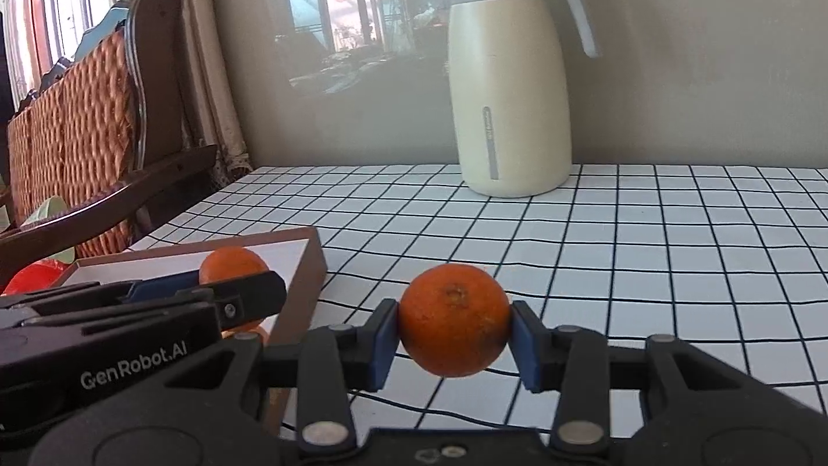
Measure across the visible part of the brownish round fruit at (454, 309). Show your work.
True size ≈ 3.6 cm
Edges: (454, 263), (454, 376)
Size in pixels = 376 − 263 = 113 px
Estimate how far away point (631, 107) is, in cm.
50.9
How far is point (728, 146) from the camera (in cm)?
47.6
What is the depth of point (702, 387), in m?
0.07
